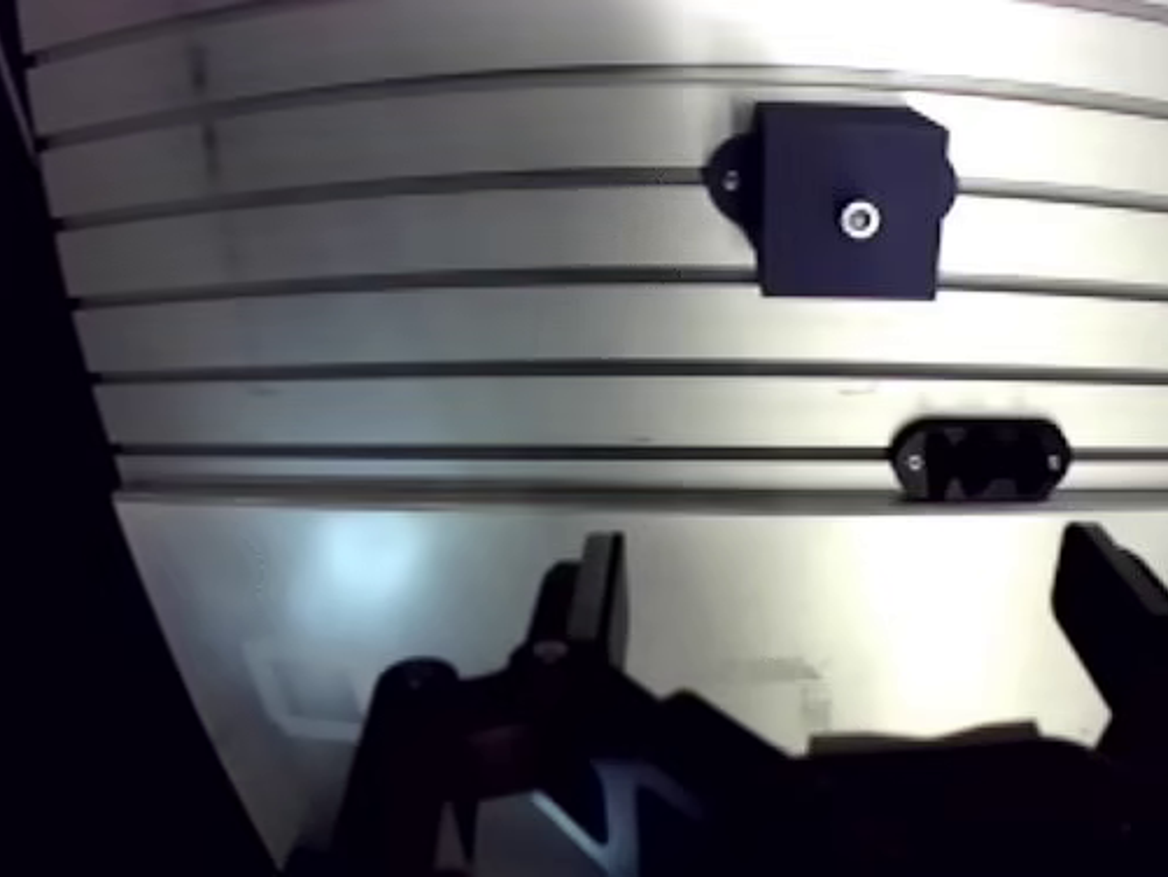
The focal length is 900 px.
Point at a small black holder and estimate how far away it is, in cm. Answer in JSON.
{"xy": [980, 460], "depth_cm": 46.4}
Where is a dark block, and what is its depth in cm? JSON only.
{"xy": [847, 143], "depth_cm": 33.4}
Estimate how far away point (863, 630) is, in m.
0.53
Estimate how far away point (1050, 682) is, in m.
0.55
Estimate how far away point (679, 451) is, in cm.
48.6
